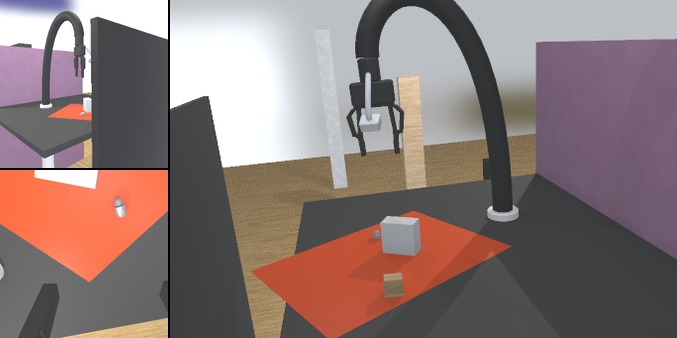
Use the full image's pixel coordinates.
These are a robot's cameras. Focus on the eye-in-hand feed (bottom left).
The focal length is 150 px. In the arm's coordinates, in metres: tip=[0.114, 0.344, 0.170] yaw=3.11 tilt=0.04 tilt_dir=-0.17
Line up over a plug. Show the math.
Plug: pixel (119, 207)
Going straight down, the gripper lands at: (103, 209)
Error right in the picture ≈ 0.030 m
Error up in the picture ≈ 0.008 m
Picture right, in the arm's axes = (cos(yaw), sin(yaw)) = (cos(3.11), sin(3.11)) = (-1.000, 0.032)
Picture up, in the arm's axes = (-sin(yaw), cos(yaw)) = (-0.032, -1.000)
Move = error right × picture right + error up × picture up = 0.030 × (-1.000, 0.032) + 0.008 × (-0.032, -1.000) = (-0.030, -0.007) m
New position = tip + move = (0.114, 0.344) + (-0.030, -0.007) = (0.084, 0.337) m
Length of the move = √((-0.030)² + (-0.007)²) = 0.031 m
Lined up to begin with (within 0.02 m)? 0.031 ≥ 0.02, so no
